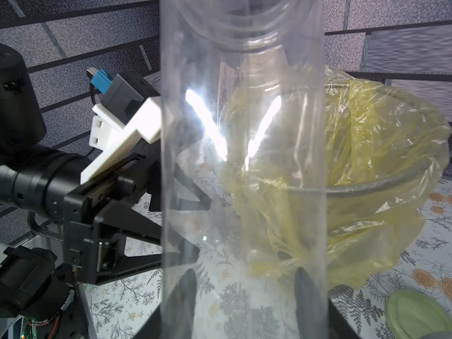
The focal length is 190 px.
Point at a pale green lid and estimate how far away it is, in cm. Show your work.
Location: (416, 317)
Endpoints: (385, 319), (442, 308)
Size in the image = sqrt((442 - 385)**2 + (319 - 308)**2) = 58 px
Physical size ~ 8.4 cm
Depth = focal length * physical size / size in the image = 190 * 8.4 / 58 = 27.5 cm
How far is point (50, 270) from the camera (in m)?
0.354
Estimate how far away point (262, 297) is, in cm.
6.8
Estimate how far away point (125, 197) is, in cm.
16.4
